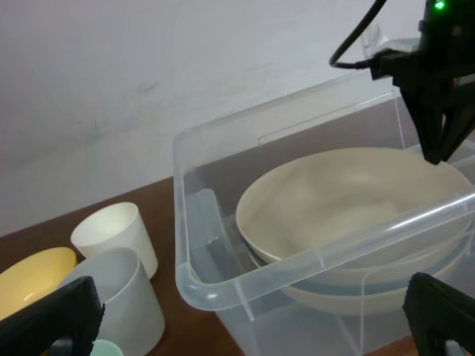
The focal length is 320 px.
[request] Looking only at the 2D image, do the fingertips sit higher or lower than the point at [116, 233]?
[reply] lower
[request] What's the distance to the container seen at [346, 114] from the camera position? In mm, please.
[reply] 417
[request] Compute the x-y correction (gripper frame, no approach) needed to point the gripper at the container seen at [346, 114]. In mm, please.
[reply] 117 to the right, then 36 down
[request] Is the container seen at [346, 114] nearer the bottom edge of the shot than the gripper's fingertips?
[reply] no
